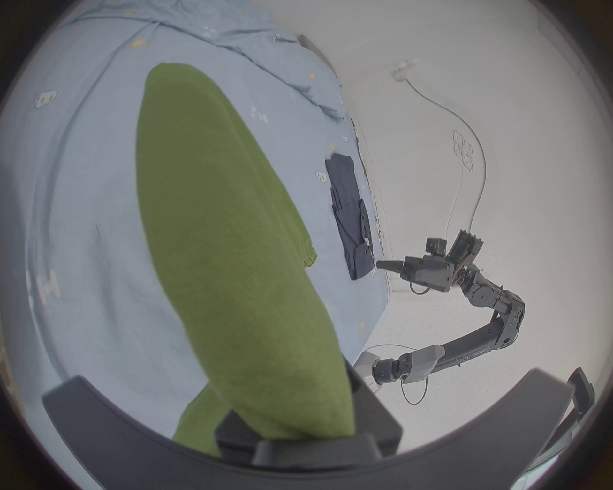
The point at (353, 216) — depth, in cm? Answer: Roughly 55.5 centimetres.
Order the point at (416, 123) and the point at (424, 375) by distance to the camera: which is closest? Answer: The point at (424, 375).
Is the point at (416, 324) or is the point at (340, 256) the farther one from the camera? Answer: The point at (416, 324).
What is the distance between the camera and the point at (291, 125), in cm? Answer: Roughly 37.5 centimetres.
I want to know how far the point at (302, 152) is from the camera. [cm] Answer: Roughly 39.4 centimetres.
